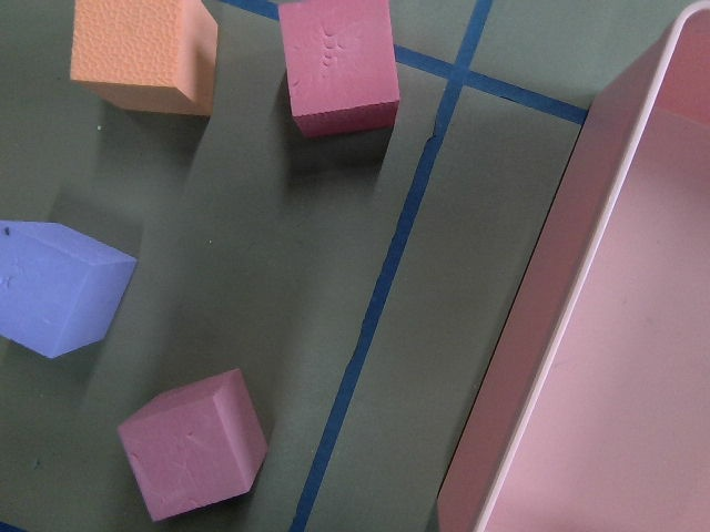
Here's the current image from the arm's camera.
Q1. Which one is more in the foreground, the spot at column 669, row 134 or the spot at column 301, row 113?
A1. the spot at column 301, row 113

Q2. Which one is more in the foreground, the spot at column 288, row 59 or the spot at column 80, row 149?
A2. the spot at column 288, row 59

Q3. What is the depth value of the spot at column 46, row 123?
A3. 13.5 inches

